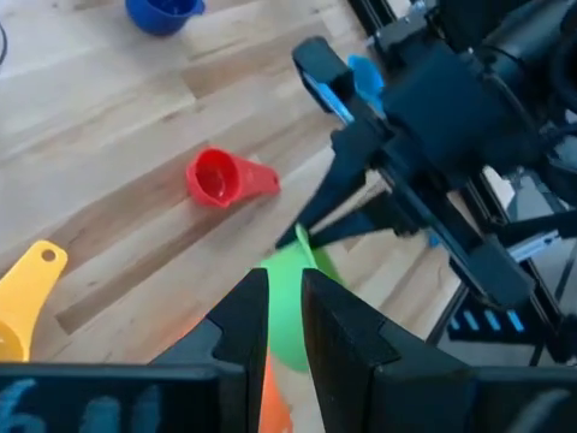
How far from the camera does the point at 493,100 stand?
16.3cm

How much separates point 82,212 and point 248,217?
0.180 m

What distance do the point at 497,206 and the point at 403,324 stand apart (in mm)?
345

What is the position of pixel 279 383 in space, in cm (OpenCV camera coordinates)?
(-1.1, 18.4, 42.9)

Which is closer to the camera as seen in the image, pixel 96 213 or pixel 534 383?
pixel 534 383

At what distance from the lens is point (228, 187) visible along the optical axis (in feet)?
1.408

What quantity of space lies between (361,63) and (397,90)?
0.457 m

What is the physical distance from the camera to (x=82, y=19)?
0.385 m

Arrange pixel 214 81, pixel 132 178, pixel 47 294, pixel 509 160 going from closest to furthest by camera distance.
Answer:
pixel 509 160
pixel 47 294
pixel 132 178
pixel 214 81

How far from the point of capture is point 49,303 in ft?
1.027

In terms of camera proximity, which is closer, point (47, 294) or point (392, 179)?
point (392, 179)

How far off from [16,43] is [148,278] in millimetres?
254

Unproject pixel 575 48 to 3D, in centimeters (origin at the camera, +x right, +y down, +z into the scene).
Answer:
(12.3, -7.2, 17.8)

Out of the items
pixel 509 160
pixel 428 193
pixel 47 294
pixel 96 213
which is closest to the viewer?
pixel 509 160

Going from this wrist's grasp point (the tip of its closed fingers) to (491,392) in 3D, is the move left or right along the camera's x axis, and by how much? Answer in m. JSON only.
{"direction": "right", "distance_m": 0.019}

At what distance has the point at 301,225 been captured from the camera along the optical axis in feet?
0.791

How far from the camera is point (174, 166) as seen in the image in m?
0.411

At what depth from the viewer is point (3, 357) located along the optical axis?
0.881ft

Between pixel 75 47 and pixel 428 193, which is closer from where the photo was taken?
pixel 428 193

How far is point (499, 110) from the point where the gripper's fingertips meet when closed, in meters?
0.117

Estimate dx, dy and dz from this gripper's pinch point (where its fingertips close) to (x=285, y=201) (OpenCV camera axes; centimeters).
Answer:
(-0.5, -3.9, 38.2)

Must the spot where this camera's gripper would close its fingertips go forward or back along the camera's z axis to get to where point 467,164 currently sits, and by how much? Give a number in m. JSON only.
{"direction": "forward", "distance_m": 0.072}

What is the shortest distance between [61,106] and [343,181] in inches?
11.45

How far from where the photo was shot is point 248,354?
0.062 meters

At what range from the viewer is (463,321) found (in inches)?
34.36

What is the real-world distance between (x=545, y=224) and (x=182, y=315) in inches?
24.35

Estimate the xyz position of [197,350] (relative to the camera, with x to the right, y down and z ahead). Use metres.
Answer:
(-0.015, 0.022, 0.061)
